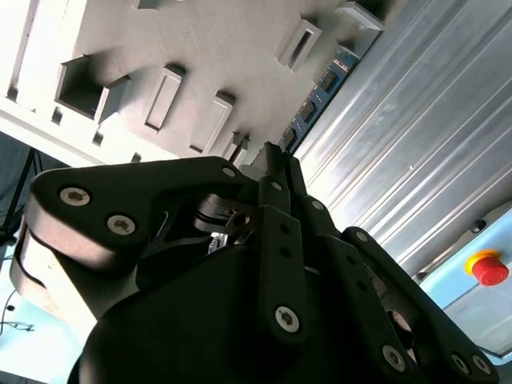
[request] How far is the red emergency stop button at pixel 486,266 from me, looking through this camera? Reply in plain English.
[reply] Looks like 30.9 cm.
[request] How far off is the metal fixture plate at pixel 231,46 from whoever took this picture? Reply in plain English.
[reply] 25.4 cm from the camera.
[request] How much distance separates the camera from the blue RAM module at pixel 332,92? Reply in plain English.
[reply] Maybe 15.0 cm.
